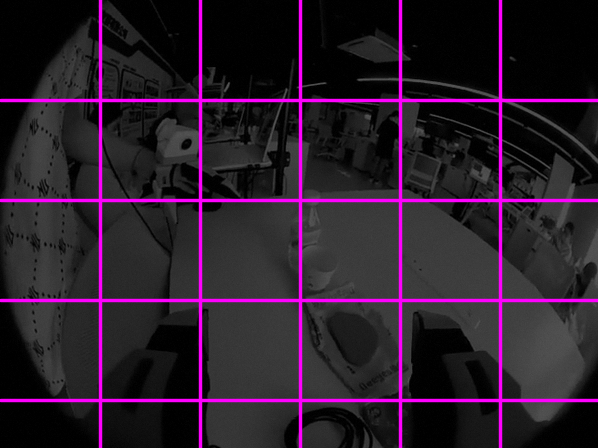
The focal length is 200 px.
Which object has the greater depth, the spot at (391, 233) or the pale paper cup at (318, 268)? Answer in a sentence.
Seen from the camera, of the spot at (391, 233) and the pale paper cup at (318, 268) the further one is the spot at (391, 233).
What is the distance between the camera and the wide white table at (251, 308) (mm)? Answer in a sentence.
The estimated depth of the wide white table at (251, 308) from the camera is 330 mm.
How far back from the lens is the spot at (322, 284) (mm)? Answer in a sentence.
The estimated depth of the spot at (322, 284) from the camera is 352 mm.
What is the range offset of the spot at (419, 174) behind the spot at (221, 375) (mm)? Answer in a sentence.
Seen from the camera, the spot at (419, 174) lies further off than the spot at (221, 375) by about 2387 mm.
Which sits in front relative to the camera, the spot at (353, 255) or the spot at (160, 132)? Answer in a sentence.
Of the spot at (353, 255) and the spot at (160, 132), the lower depth value goes to the spot at (160, 132).
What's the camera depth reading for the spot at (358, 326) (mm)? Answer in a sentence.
By my estimate, the spot at (358, 326) is 310 mm from the camera.
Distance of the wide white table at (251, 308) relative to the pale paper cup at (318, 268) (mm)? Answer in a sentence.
The distance from the pale paper cup at (318, 268) to the wide white table at (251, 308) is 144 mm.
